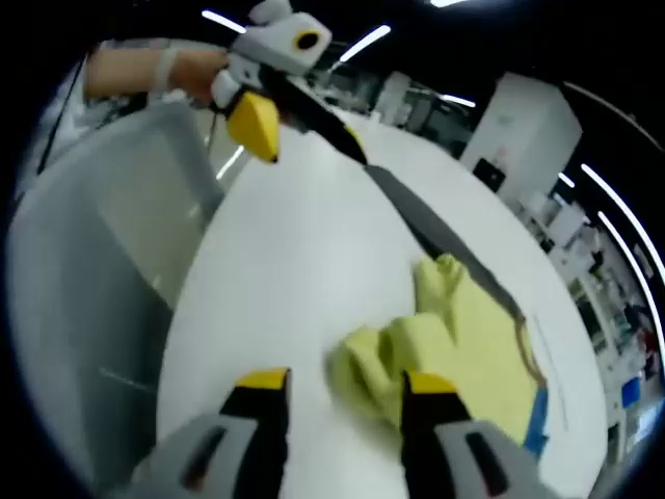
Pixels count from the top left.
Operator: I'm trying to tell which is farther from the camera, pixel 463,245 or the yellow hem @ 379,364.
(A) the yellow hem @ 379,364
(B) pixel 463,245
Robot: B
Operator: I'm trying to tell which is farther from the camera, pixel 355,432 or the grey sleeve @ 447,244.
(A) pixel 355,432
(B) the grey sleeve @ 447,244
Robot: B
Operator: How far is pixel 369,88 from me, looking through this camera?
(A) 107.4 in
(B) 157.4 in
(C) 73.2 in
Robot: B
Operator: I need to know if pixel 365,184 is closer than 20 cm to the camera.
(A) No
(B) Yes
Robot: A
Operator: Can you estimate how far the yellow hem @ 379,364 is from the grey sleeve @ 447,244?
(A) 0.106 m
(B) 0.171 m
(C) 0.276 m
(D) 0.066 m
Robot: C
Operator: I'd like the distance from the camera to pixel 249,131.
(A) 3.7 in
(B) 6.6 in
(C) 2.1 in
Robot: A
